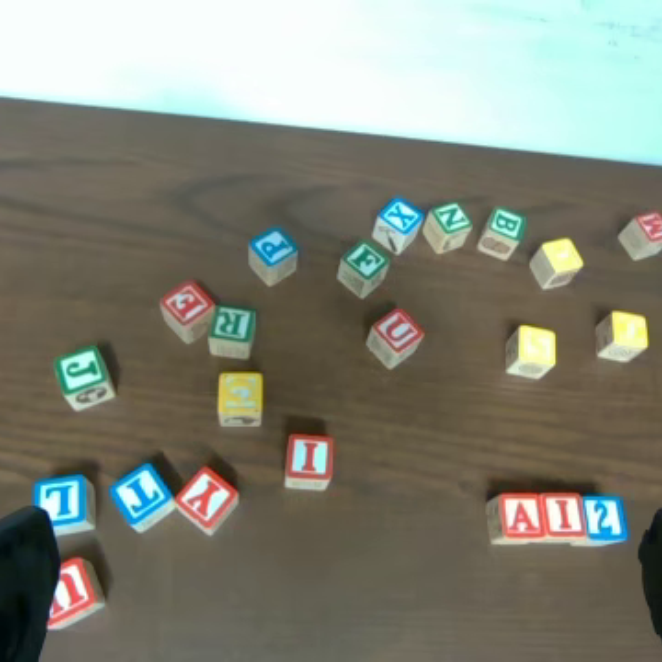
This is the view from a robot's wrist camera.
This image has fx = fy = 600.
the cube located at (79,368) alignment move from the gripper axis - left 183 mm; down 132 mm
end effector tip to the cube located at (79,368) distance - 366 mm
